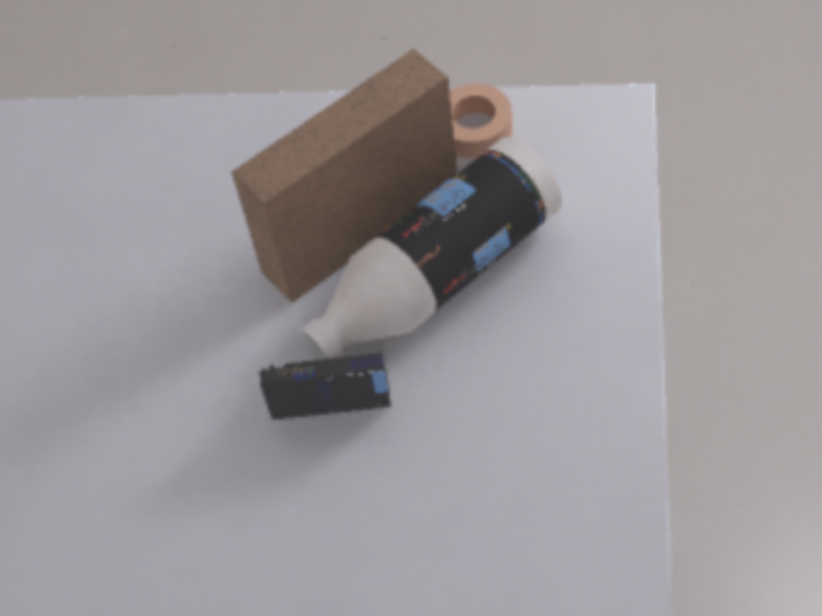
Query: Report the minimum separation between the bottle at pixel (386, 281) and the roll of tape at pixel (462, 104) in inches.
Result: 1
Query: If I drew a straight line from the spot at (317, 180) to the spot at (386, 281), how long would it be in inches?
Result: 3
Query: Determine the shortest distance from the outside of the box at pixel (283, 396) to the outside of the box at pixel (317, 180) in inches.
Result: 3
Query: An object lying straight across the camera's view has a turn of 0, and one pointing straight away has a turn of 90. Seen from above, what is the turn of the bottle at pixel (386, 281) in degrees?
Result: 43
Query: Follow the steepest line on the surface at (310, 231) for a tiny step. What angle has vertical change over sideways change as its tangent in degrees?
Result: 90
